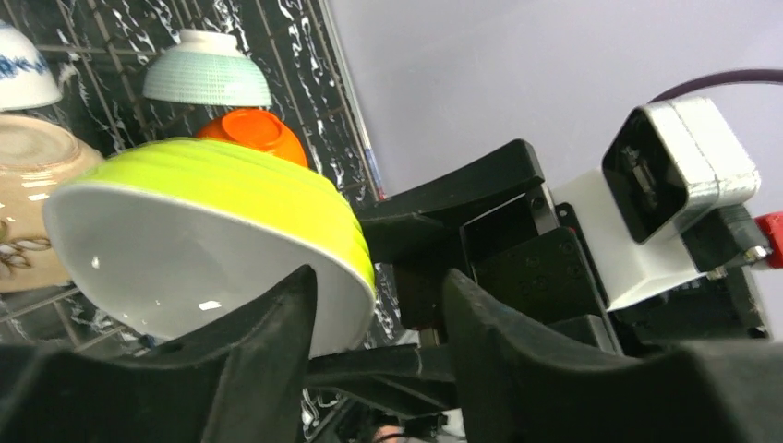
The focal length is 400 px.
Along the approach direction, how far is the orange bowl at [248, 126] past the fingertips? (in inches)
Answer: 8.3
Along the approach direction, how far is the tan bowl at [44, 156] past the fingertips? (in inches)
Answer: 3.7
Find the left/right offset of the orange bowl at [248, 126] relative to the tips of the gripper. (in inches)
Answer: 4.6 left
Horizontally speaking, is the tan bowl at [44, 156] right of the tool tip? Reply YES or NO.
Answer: NO
